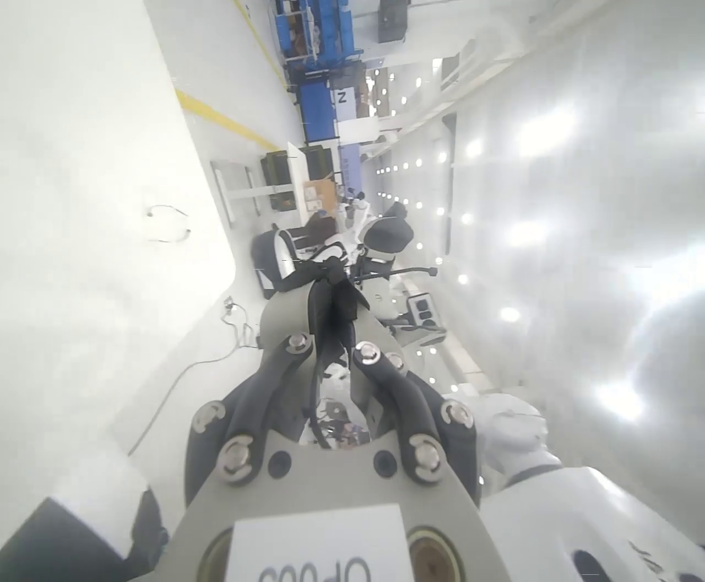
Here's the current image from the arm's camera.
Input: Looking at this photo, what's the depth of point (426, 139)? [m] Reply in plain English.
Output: 7.33 m.
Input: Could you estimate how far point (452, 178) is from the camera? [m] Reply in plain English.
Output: It's about 6.83 m away.
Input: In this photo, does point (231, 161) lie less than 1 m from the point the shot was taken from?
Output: No
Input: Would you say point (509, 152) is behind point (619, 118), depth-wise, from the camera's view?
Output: Yes
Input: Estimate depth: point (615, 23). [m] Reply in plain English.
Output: Estimated at 4.00 m.
